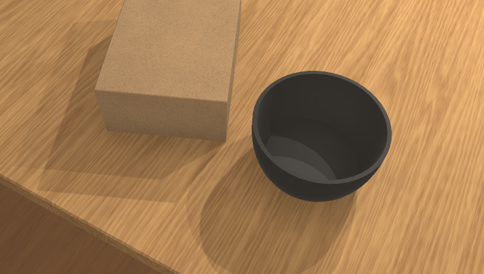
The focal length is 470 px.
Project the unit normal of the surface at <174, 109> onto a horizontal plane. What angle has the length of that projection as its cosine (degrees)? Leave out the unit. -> 0
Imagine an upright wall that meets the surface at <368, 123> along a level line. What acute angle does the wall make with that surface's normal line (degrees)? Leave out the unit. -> 81
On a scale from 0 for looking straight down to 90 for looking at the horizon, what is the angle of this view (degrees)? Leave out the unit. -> 35
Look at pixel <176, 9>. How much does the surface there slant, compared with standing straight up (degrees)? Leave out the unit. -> 90
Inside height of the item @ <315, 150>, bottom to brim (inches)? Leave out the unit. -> 2.5
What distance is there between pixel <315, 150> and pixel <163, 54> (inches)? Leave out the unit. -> 7.7
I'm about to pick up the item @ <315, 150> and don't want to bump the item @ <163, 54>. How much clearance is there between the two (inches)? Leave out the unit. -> 1.1
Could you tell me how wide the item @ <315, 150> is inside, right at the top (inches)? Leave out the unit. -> 5.1
